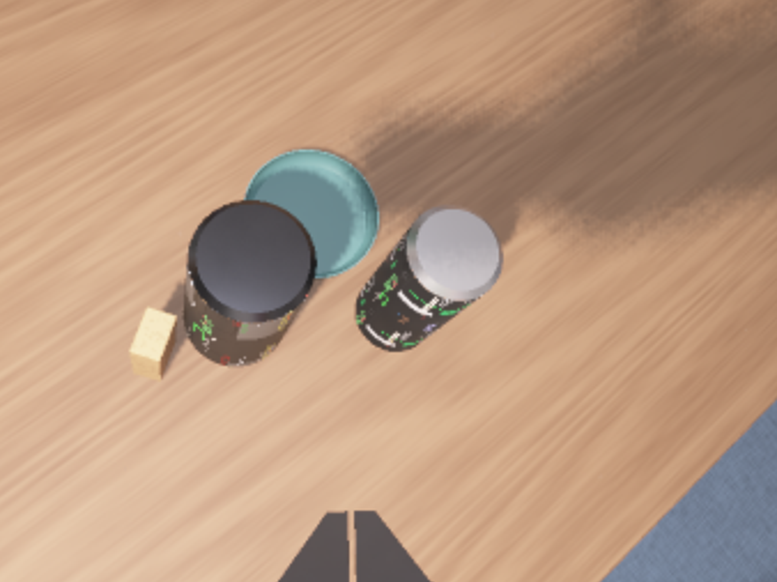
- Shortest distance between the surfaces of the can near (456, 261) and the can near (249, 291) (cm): 4.5
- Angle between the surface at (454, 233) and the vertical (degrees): 90
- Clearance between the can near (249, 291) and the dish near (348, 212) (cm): 0.6
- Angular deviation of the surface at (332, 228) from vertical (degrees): 90
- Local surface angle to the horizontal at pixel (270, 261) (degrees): 0
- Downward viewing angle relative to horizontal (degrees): 68
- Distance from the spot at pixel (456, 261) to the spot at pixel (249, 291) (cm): 10.7
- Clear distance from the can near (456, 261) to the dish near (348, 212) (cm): 1.3
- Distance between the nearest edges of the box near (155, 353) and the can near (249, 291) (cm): 0.8
